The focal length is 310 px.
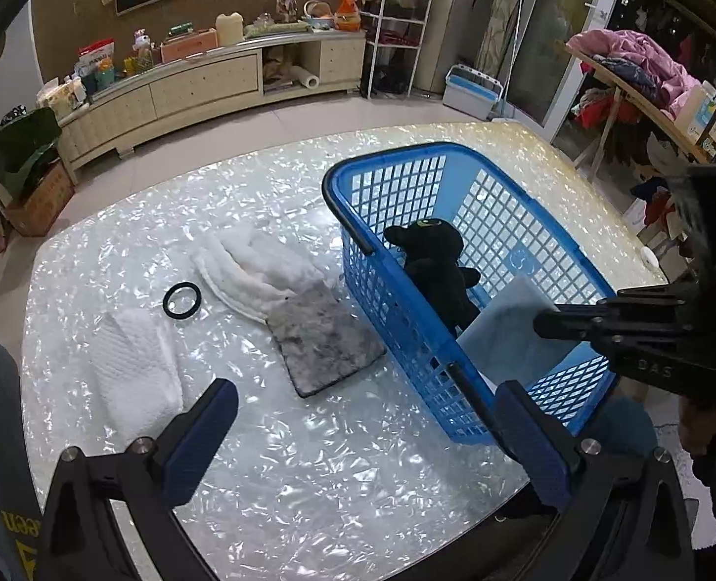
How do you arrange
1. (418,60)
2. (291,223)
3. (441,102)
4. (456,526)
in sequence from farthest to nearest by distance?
(441,102) > (418,60) > (291,223) > (456,526)

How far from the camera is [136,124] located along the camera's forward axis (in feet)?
3.321

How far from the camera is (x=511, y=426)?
0.089 meters

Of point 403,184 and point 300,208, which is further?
point 300,208

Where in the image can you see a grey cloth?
[322, 341]

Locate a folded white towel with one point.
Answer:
[134,376]

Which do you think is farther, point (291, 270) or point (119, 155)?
point (119, 155)

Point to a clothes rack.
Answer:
(631, 74)

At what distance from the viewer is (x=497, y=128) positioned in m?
0.617

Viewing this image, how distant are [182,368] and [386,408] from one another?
0.204 m

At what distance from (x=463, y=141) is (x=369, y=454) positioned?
584 mm

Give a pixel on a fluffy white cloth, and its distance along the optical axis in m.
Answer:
(255,269), 0.298 m

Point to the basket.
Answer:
(389, 297)

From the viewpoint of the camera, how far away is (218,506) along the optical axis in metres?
0.195

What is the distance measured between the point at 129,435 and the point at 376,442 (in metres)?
0.225

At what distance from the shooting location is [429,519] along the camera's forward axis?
209 mm

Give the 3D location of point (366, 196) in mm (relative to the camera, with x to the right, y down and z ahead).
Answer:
(8, -86, 268)

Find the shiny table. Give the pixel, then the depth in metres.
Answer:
[310, 479], 0.223 metres

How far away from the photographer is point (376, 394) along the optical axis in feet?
0.886

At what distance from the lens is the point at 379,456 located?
24.0 centimetres

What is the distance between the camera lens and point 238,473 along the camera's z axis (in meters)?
0.216

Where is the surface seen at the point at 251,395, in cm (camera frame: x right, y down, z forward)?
(-9.8, 9.7, 25.6)

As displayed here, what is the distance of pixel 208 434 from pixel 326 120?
1.565 meters
